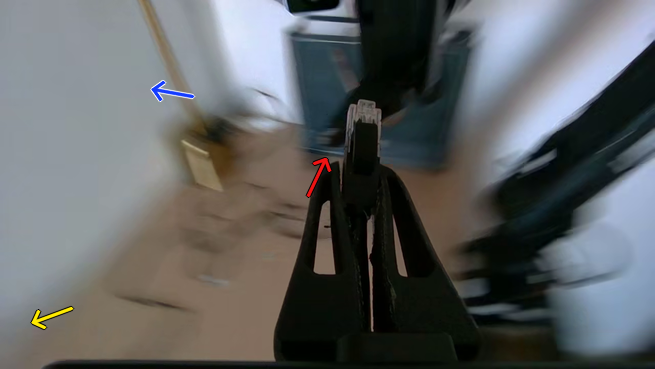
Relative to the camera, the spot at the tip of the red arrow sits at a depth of 29.2 in.
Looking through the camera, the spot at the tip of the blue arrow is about 24.0 in away.
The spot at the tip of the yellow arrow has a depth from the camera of 18.2 in.
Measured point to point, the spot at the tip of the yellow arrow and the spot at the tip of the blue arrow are 16.0 in apart.
